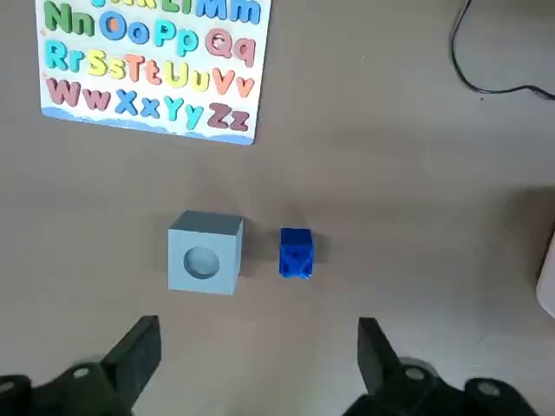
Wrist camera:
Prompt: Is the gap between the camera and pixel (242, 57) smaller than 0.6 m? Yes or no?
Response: yes

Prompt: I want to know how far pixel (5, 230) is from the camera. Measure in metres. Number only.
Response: 0.529

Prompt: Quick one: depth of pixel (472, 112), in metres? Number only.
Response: 0.462

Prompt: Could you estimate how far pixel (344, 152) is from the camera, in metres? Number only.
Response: 0.482

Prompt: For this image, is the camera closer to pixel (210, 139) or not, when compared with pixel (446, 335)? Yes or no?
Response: yes

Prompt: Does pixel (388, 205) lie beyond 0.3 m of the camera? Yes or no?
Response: yes

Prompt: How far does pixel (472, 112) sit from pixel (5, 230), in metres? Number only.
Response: 0.724

